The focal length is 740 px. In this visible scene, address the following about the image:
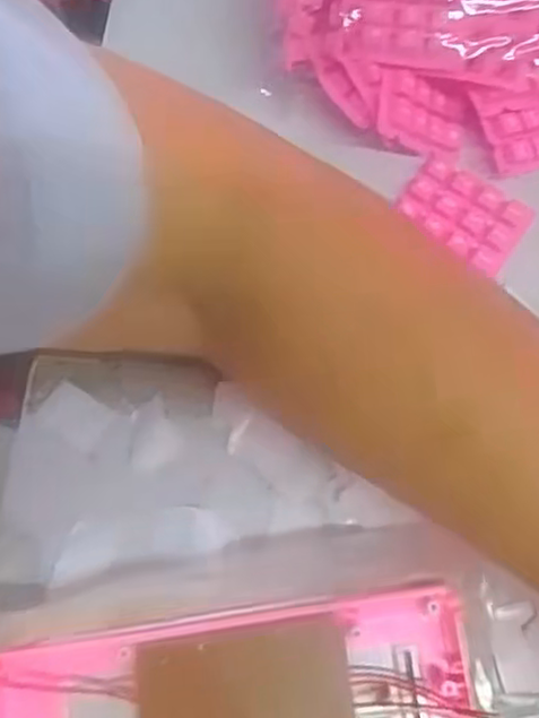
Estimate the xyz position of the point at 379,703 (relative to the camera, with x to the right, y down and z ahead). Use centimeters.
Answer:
(3.9, 11.8, 27.4)

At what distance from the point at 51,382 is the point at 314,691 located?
16.9cm

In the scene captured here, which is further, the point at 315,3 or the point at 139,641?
the point at 315,3

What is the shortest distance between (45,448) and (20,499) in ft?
0.073

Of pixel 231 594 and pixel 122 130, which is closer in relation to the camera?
pixel 122 130

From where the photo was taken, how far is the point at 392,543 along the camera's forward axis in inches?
11.89

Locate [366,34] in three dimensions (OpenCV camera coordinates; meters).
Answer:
(0.043, -0.145, 0.311)

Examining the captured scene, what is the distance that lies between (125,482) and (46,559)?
0.042 m

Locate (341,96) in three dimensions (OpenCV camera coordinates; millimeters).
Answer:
(34, -125, 336)

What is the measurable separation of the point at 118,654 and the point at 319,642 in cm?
7.0

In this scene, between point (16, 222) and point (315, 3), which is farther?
point (315, 3)

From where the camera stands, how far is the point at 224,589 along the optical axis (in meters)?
0.289

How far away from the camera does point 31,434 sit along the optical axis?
343mm

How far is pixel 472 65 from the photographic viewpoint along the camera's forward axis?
1.026 feet

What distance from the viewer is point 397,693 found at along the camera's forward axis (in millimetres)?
273

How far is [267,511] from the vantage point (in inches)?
12.86

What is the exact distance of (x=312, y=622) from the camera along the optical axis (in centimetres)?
27.7

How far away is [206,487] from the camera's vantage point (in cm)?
33.1

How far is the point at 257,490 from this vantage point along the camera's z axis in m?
0.329

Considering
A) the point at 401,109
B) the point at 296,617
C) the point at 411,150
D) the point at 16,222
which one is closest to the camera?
the point at 16,222

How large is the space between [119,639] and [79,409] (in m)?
0.103

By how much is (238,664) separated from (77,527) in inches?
3.75

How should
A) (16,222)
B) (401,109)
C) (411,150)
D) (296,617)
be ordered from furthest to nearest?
(411,150)
(401,109)
(296,617)
(16,222)
